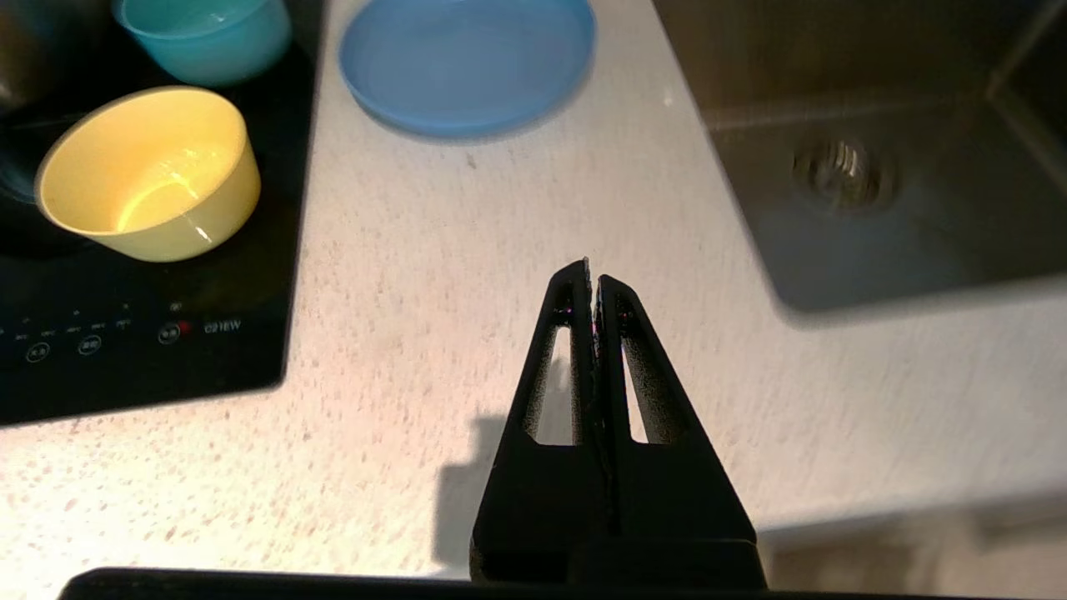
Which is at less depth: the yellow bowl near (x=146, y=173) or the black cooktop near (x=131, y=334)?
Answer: Between the black cooktop near (x=131, y=334) and the yellow bowl near (x=146, y=173), the nearer to the camera turns out to be the black cooktop.
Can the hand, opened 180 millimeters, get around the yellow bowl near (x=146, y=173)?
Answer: yes
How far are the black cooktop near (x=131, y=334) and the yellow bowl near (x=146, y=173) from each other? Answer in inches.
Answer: distance from the black cooktop near (x=131, y=334) to the yellow bowl near (x=146, y=173) is roughly 5.0 inches
